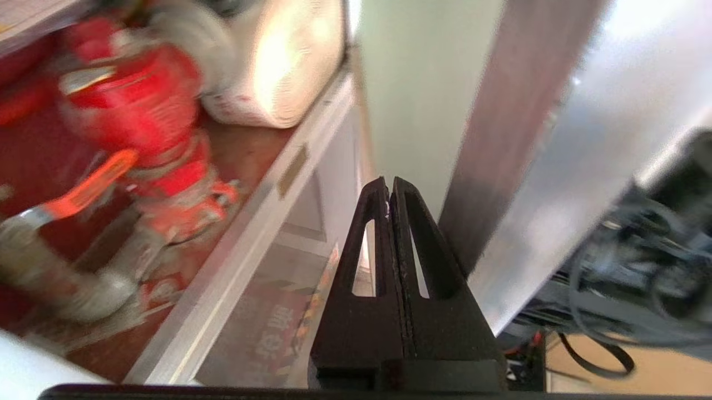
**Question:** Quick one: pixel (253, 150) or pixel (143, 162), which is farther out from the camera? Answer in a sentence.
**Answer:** Of pixel (143, 162) and pixel (253, 150), the more distant from the viewpoint is pixel (253, 150).

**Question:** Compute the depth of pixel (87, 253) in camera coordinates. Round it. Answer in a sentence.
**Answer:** The camera sees pixel (87, 253) at a depth of 37cm.

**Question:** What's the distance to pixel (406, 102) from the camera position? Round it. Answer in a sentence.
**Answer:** The depth of pixel (406, 102) is 76cm.

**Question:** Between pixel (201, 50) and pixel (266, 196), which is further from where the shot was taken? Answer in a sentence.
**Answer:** Depth comparison of pixel (266, 196) and pixel (201, 50): the farther is pixel (266, 196).

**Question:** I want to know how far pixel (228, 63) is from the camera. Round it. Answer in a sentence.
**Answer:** The camera sees pixel (228, 63) at a depth of 41cm.

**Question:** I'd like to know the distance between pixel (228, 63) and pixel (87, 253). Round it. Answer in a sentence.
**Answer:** As the crow flies, pixel (228, 63) to pixel (87, 253) is 25cm.

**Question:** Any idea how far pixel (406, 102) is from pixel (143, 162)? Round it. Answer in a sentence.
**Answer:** Pixel (143, 162) lies at a distance from pixel (406, 102) of about 55cm.

